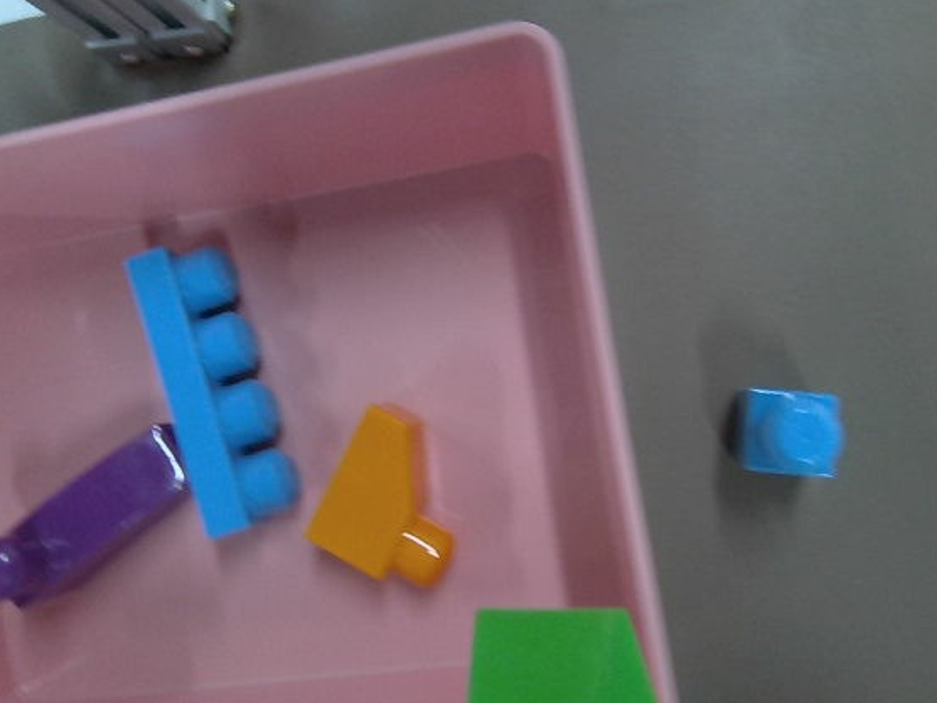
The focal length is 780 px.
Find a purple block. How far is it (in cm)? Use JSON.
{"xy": [107, 506], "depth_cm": 34.1}
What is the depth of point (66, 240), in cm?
36.5
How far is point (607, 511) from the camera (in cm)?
33.9
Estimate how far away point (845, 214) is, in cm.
33.4
